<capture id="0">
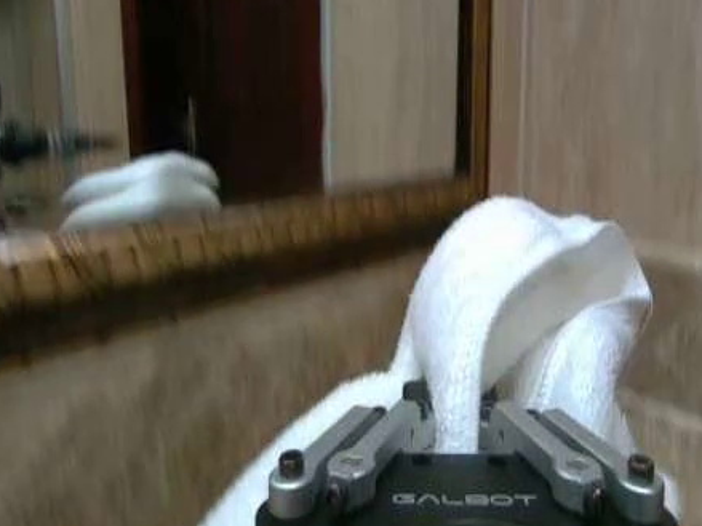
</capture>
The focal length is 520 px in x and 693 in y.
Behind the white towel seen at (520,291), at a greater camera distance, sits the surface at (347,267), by 8.4 inches.
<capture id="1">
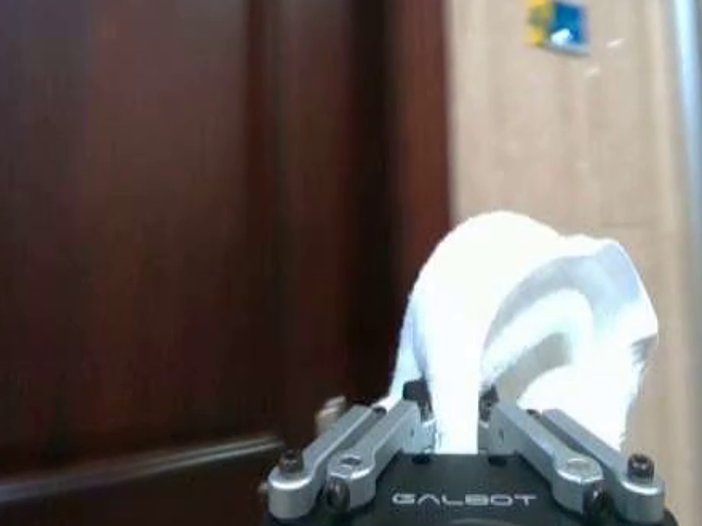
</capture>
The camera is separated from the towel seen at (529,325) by 8.2 inches.
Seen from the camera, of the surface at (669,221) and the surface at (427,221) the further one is the surface at (669,221).
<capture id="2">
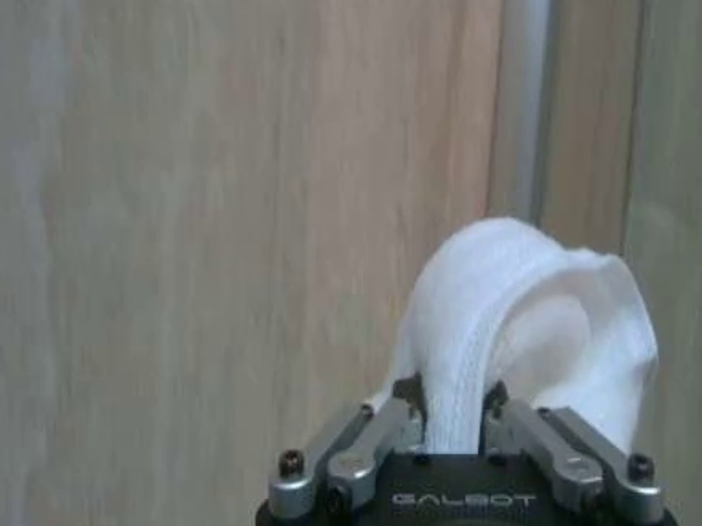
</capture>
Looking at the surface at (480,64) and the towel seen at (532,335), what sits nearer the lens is the towel seen at (532,335).
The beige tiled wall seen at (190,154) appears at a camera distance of 8.8 inches.
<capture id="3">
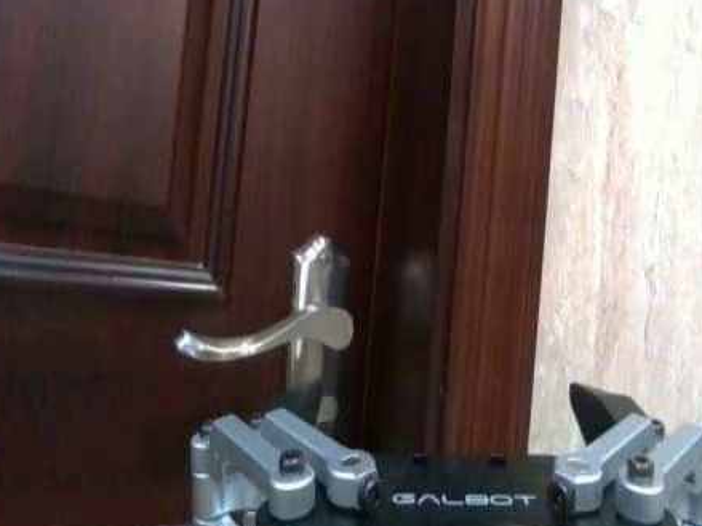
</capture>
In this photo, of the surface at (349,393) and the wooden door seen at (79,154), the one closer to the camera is the wooden door seen at (79,154).
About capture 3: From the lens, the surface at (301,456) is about 5.4 inches away.
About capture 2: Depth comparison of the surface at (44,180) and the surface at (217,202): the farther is the surface at (217,202).
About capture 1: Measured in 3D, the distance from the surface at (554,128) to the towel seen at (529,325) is 24.6 inches.
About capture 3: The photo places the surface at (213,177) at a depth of 15.7 inches.
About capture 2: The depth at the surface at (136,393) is 8.7 inches.
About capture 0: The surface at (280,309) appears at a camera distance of 15.0 inches.
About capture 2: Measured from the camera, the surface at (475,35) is 15.4 inches away.
